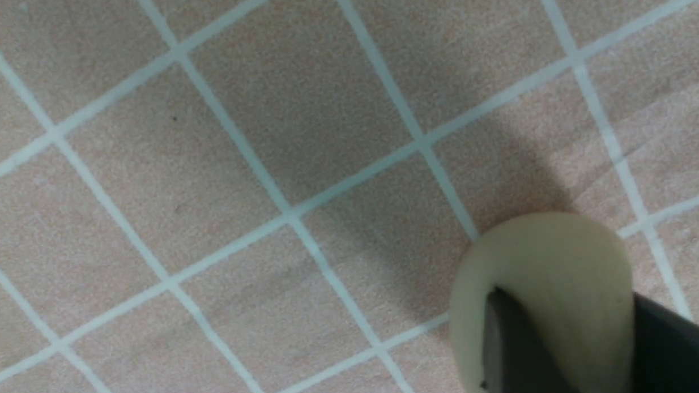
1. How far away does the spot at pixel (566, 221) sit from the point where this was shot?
11.9 cm
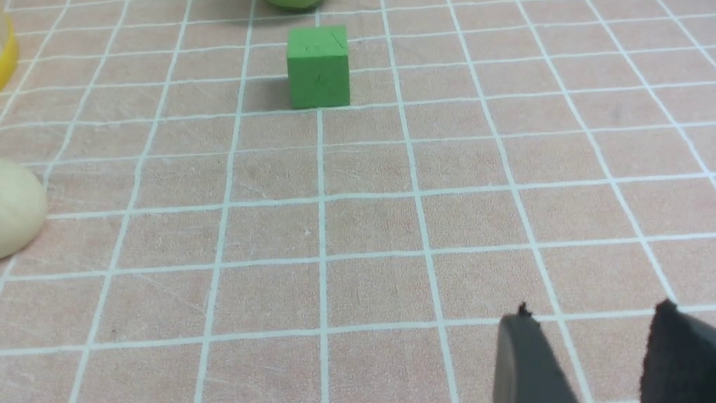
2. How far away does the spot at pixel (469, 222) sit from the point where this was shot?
30.8 cm
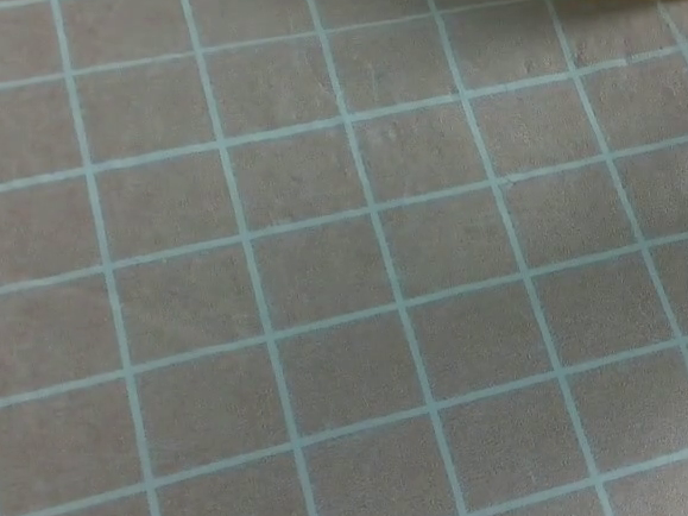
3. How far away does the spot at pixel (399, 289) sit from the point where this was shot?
39.9 cm
